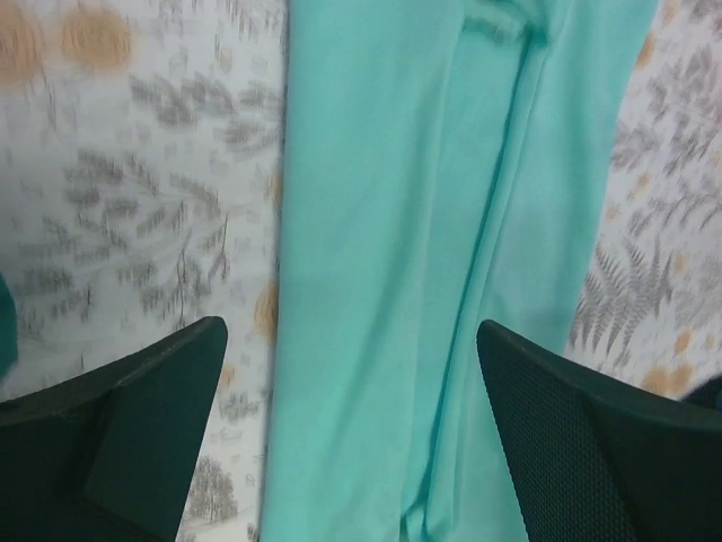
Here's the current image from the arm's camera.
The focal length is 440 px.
(1) The distance from the gripper fingertips to the mint shirt located at (449, 129) is what, in millimeters?
Solution: 179 mm
